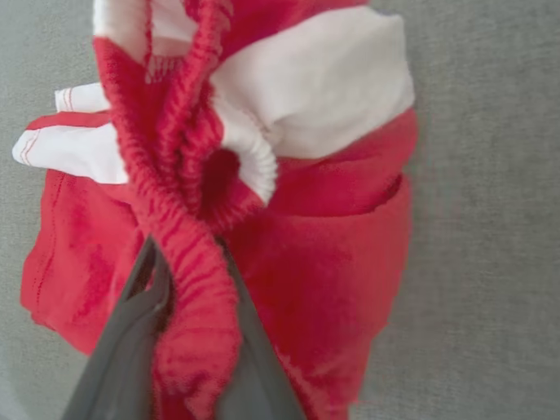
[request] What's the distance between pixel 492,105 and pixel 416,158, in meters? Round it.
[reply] 0.03 m.
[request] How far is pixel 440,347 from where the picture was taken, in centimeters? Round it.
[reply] 14 cm.
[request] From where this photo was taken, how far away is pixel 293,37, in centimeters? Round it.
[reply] 9 cm.
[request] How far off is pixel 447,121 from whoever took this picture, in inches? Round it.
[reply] 6 in.
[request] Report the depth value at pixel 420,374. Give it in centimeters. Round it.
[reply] 15 cm.
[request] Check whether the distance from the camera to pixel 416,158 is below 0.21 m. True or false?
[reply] True.
